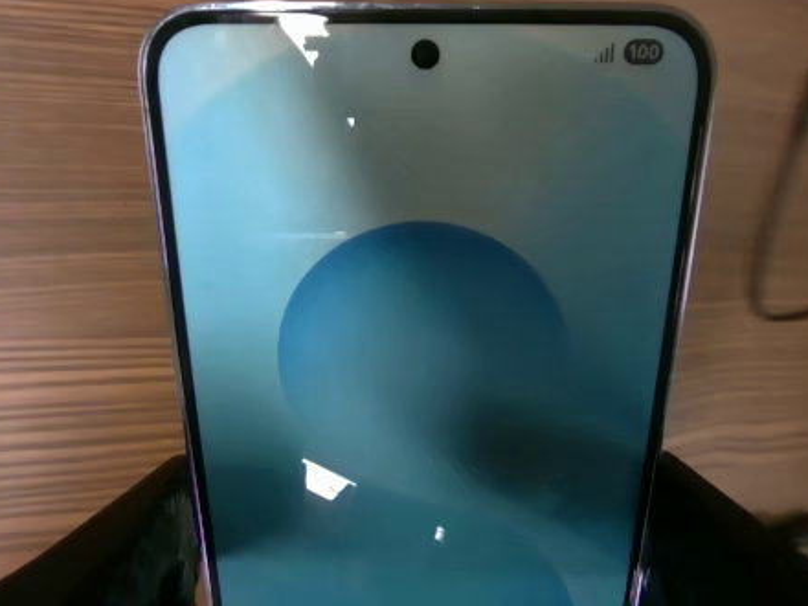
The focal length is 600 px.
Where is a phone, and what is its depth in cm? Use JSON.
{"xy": [426, 162], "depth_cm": 7.9}
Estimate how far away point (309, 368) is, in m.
0.087
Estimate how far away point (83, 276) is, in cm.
23.0
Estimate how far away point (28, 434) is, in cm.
24.9
